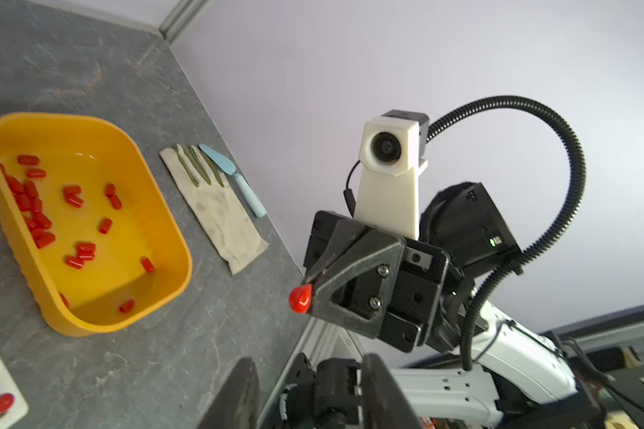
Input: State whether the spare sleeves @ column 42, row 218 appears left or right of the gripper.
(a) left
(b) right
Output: a
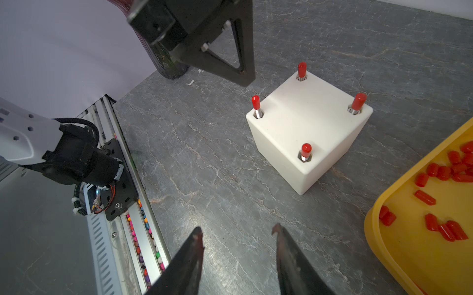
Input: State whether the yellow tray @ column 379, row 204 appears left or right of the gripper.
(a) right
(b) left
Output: a
